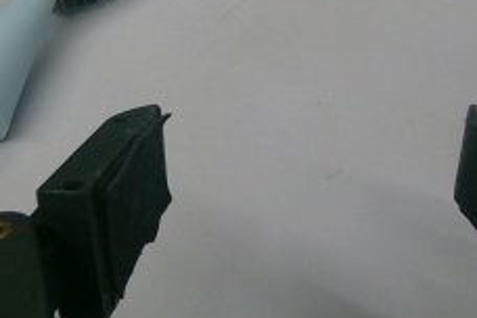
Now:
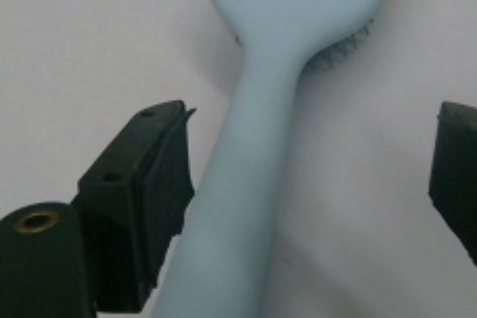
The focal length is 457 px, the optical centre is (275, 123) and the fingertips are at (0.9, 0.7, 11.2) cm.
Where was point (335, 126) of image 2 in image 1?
[99, 31]
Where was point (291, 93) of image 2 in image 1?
out of view
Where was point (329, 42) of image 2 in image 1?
out of view
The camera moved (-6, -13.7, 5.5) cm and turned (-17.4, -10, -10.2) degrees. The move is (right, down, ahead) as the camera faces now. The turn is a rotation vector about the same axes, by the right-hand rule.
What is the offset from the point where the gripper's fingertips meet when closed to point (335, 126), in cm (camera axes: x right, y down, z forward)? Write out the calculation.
Same point in image 1: (99, 31)
Lens distortion: small
Corrected for the turn = (99, 31) rotated by (17.4, 10, 10.2) degrees = (203, -145)
Parallax in y = -145 - 126 = -271 px
Pixels from centre = -145 - 123 = -268 px
Depth = (focal length × move down - pixels from centre × move ahead) / parallax = (457 × (-13.7) - (-268) × 5.5) / (-271) = (-6260.9 - (-1474)) / (-271) = -4786.9 / (-271) = 17.7 cm
Right of the camera = (x - centre x) × depth / focal length = (335 - 275) × 17.7 / 457 = 2.3 cm
Down from the camera = (y - centre y) × depth / focal length = (126 - 123) × 17.7 / 457 = 0.1 cm
Offset = (right, down, depth) - fingertips = (2.3, 0.1, 17.7) - (0.9, 0.7, 11.2) = (1.4, -0.6, 6.5) cm
Between the fingers? no
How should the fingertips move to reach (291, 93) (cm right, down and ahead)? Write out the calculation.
Same point in image 1: out of view, so can't triangulate
Depth by eye ≈ 15.5 cm
Right of the camera = (x - centre x) × depth / focal length = (291 - 275) × 15.5 / 457 = 0.5 cm
Down from the camera = (y - centre y) × depth / focal length = (93 - 123) × 15.5 / 457 = -1.0 cm
Offset = (right, down, depth) - fingertips = (0.5, -1.0, 15.5) - (0.9, 0.7, 11.2) = (-0.4, -1.7, 4.3) cm
Between the fingers? no
